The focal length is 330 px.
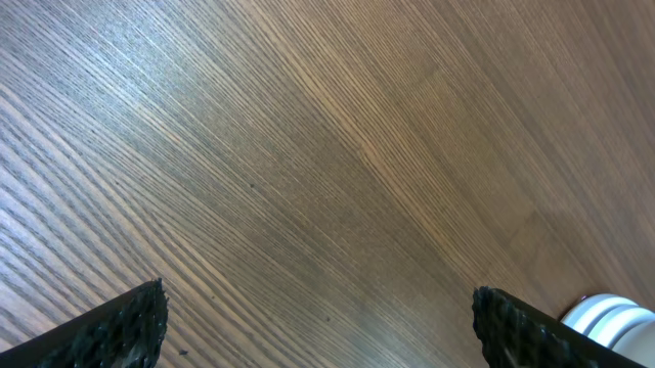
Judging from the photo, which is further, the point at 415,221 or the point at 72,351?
the point at 415,221

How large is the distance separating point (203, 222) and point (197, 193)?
0.018 metres

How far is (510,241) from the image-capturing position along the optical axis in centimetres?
29.5

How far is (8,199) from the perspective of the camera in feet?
0.552

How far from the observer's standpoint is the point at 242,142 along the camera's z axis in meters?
0.208

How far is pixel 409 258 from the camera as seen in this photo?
0.257 m

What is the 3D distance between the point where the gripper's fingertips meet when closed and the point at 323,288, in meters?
0.142

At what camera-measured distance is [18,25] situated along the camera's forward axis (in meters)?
0.167

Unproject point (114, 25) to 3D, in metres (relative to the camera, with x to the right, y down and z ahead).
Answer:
(-0.119, -0.088, 0.182)

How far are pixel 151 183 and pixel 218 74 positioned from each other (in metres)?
0.076

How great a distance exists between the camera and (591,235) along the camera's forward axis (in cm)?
33.6

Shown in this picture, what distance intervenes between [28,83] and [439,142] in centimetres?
26.1

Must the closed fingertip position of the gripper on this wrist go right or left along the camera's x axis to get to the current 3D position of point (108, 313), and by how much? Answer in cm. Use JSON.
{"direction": "left", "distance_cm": 4.7}

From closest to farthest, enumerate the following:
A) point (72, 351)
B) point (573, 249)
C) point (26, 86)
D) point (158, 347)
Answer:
1. point (72, 351)
2. point (158, 347)
3. point (26, 86)
4. point (573, 249)

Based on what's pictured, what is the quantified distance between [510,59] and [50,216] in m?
0.350

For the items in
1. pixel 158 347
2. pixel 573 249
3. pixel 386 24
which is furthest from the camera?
pixel 573 249

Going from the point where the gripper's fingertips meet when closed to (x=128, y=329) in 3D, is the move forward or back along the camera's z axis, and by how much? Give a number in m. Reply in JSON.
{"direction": "back", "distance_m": 0.017}

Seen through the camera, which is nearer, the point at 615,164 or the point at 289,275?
the point at 289,275

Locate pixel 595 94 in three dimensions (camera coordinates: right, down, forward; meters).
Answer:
(0.268, -0.091, 0.331)

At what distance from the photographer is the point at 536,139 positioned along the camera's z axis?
0.303m

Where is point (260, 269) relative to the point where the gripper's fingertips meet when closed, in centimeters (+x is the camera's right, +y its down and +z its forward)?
(-4.3, 2.1, 12.0)

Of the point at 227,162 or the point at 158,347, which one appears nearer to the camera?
the point at 158,347

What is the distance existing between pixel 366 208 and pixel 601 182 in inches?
10.72

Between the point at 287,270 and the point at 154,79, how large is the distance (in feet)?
0.467

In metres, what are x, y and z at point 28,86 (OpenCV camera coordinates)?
(-0.155, -0.051, 0.169)

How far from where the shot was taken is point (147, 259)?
0.630 feet

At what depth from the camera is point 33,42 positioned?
16.9cm
